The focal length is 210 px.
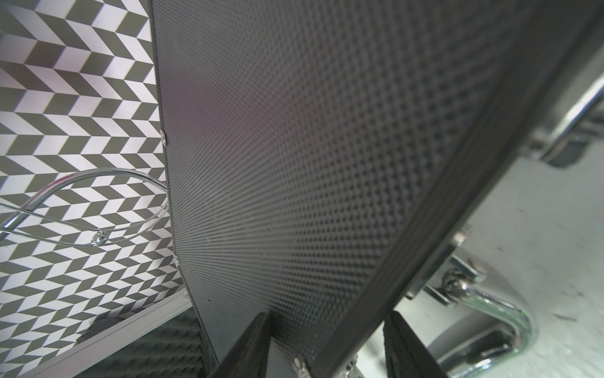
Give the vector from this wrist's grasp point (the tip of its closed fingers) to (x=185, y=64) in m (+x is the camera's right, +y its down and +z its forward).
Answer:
(-0.081, -0.125, 0.036)

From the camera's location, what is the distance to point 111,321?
1.456 ft

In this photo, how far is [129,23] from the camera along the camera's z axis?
10.57 inches

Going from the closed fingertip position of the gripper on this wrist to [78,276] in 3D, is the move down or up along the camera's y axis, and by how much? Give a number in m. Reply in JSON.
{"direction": "down", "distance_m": 0.086}

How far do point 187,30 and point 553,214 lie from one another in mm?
180

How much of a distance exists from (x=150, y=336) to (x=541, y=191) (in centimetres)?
38.5

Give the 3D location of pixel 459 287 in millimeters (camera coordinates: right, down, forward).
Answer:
(61, 35, 85)

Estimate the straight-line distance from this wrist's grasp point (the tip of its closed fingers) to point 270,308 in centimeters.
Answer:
2.5

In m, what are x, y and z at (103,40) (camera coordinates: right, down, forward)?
(-0.254, -0.176, 0.262)

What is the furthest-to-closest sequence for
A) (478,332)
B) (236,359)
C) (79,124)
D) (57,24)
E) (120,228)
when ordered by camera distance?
(120,228), (79,124), (57,24), (478,332), (236,359)

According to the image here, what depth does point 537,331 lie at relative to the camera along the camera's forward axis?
0.08 metres

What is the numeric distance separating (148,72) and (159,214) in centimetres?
24.1

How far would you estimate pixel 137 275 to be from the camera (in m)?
0.45

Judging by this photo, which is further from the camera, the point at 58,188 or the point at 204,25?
the point at 58,188

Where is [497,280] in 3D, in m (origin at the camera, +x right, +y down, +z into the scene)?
(0.073, 0.031, 0.082)

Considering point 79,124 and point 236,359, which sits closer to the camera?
point 236,359

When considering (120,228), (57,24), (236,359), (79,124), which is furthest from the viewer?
(120,228)

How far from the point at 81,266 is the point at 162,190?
0.18m

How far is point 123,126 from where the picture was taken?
31.2cm

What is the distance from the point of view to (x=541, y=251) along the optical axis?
0.07 meters

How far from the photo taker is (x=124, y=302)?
0.46 meters

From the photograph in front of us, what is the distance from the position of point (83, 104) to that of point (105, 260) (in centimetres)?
26.8

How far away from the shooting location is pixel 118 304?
0.45m

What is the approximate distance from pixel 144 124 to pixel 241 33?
34.1 centimetres

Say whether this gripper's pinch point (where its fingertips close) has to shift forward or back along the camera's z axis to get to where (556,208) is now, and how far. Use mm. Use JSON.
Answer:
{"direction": "back", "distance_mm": 26}

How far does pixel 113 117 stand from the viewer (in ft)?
0.98
